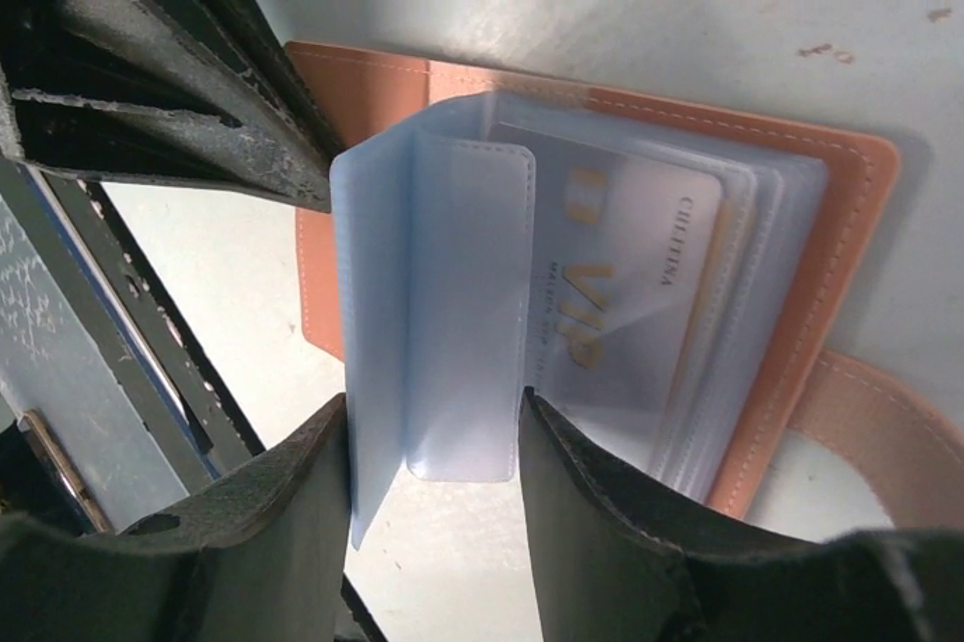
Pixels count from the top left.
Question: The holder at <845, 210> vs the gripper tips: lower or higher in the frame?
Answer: The holder at <845, 210> is higher in the frame.

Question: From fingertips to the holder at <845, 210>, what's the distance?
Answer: Around 93 mm, I'd say.

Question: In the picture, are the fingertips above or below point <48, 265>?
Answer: The fingertips appear below point <48, 265> in the picture.

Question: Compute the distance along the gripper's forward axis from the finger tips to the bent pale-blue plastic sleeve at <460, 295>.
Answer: Around 11 mm to go.

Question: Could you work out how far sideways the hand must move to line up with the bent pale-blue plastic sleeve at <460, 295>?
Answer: It comes to 5 mm to the right.

